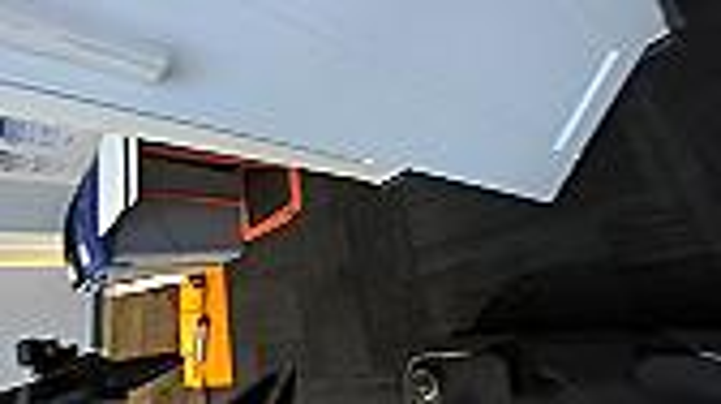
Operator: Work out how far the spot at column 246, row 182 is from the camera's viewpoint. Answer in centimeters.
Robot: 195.6 centimeters
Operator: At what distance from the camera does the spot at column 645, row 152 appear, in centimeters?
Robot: 76.4 centimeters
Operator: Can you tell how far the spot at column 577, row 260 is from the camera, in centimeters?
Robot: 83.8 centimeters
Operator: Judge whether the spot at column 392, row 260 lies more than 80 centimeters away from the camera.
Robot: yes
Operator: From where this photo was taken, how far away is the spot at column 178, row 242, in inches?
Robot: 65.2 inches
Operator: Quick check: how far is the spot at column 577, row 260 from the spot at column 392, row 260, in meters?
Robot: 0.538 meters
